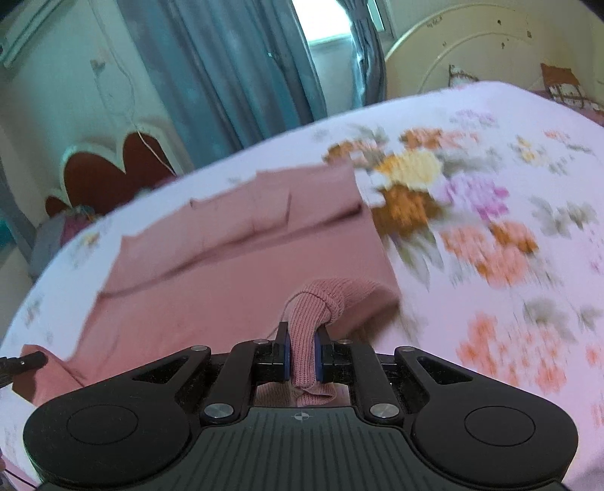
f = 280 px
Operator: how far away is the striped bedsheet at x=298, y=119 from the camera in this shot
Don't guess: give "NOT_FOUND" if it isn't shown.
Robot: NOT_FOUND
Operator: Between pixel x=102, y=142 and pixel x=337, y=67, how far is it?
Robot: 1.568 m
